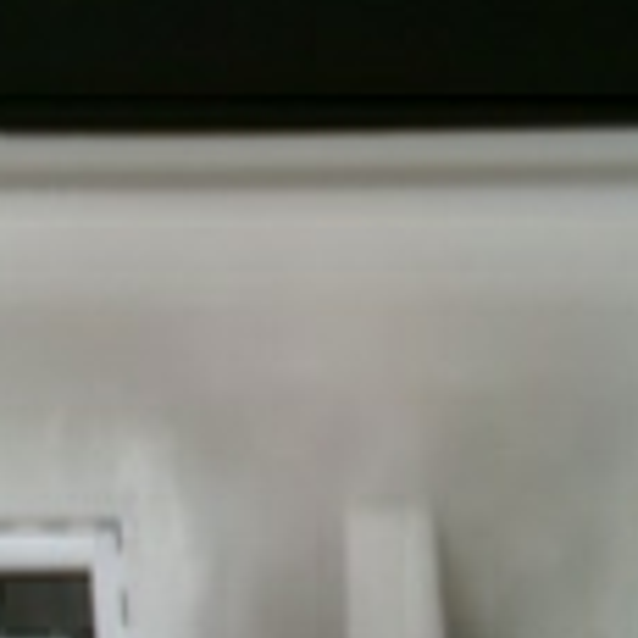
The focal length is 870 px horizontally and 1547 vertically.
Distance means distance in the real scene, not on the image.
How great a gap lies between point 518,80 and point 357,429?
30 mm

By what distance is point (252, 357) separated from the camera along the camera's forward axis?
0.341ft

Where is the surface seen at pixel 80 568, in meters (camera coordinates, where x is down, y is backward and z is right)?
(0.018, -0.110, -0.030)

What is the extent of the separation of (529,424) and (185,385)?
0.041 meters

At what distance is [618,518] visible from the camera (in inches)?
4.25

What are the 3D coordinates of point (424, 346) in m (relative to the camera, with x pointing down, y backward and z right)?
(0.002, -0.104, 0.013)

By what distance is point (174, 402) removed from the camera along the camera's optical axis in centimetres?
10.5

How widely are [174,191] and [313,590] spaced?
0.109ft

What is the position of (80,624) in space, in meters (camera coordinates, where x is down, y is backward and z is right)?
(0.022, -0.112, -0.030)

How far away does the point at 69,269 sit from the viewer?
0.102 metres

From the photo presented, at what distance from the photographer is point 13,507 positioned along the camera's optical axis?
0.109 m

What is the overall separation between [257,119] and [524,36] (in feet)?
0.096

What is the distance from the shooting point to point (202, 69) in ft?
0.311

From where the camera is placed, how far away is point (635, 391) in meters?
0.104

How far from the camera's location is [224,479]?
10.8cm

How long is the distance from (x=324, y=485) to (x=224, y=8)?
35 millimetres

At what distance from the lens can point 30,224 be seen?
101 mm
